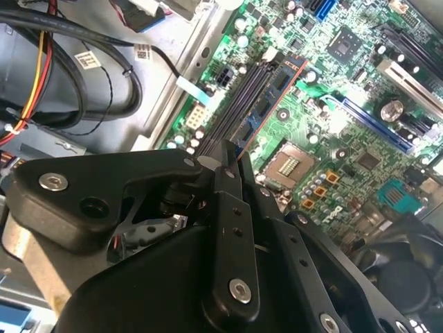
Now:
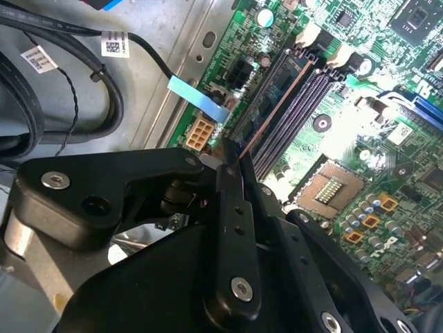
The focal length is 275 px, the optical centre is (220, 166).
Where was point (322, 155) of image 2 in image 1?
[284, 138]
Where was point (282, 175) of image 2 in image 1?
[254, 152]
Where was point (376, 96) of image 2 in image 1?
[320, 97]
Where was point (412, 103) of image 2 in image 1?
[343, 103]
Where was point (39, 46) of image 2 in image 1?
[90, 51]
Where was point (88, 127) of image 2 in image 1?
[116, 109]
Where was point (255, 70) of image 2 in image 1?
[236, 75]
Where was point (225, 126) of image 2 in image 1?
[214, 113]
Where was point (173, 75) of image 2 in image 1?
[180, 75]
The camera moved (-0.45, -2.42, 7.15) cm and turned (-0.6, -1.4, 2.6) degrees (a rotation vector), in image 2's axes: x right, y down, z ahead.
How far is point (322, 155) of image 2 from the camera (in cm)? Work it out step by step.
In image 1: (284, 138)
Lens distortion: small
Without the rotation = (284, 138) rotated by (0.6, 1.4, -2.6) degrees = (290, 132)
Disparity in x = 290 - 322 = -32 px
Pixels from centre = 290 - 220 = 70 px
Depth = (focal length · move right - pixels from centre · move ahead) / disparity = (275 · (-0.45) - 70 · 7.15) / (-32) = (-123.75 - 500.5) / (-32) = -624.25 / (-32) = 19.5 cm
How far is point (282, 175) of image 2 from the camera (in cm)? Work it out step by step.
In image 1: (254, 152)
Lens distortion: small
Without the rotation = (254, 152) rotated by (0.6, 1.4, -2.6) degrees = (260, 147)
Disparity in y = 147 - 175 = -28 px
Pixels from centre = 147 - 166 = -19 px
Depth = (focal length · move down - pixels from centre · move ahead) / disparity = (275 · (-2.42) - (-19) · 7.15) / (-28) = (-665.5 - (-135.85)) / (-28) = -529.65 / (-28) = 18.9 cm
